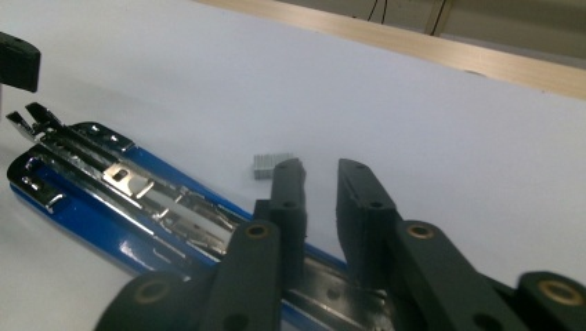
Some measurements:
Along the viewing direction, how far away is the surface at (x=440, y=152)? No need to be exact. ~0.19 metres
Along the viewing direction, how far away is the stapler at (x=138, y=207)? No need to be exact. ~0.13 metres
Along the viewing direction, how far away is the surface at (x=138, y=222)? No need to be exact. ~0.13 metres
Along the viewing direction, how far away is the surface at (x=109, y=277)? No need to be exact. ~0.14 metres
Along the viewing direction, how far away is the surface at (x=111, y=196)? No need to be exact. ~0.14 metres
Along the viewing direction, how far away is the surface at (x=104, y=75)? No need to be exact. ~0.25 metres
